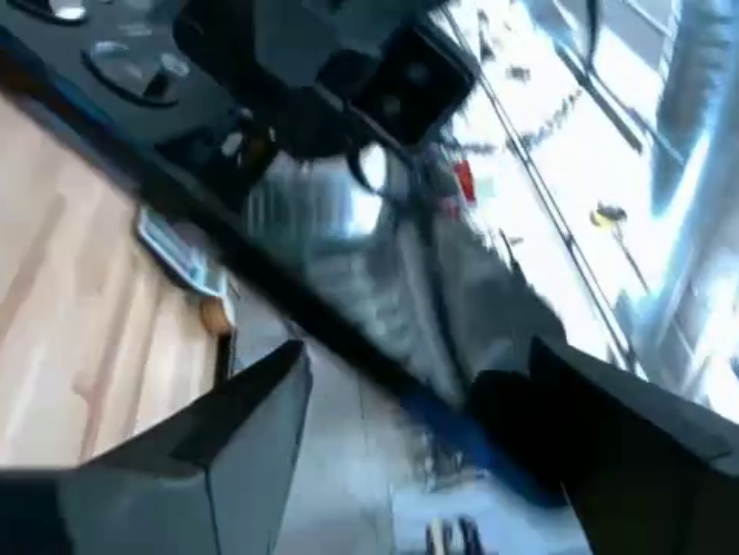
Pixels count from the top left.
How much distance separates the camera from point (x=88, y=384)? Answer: Its depth is about 0.429m.
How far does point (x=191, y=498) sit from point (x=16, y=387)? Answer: About 0.388m.
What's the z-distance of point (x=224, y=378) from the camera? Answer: It's roughly 0.690m from the lens.
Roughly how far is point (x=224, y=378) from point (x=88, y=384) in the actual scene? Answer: Around 0.269m.
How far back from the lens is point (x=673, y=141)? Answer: Approximately 3.103m.
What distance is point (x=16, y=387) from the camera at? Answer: 0.356m, roughly.
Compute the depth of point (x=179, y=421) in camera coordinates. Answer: Its depth is about 0.068m.
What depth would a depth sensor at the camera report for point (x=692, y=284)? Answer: I'd estimate 3.282m.
